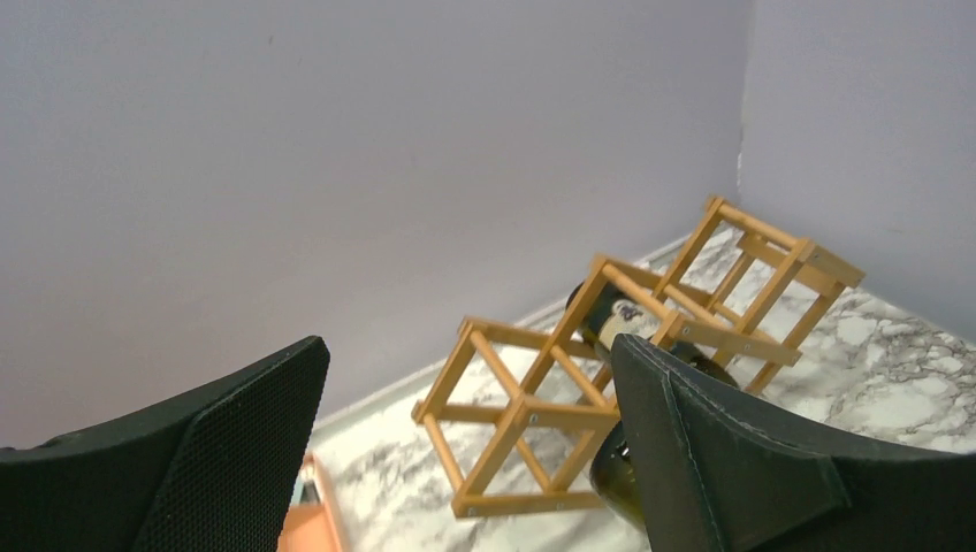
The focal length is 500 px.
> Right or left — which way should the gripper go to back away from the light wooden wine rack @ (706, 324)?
left
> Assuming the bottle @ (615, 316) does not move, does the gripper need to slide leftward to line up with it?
no
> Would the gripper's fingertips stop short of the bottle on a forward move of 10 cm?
yes
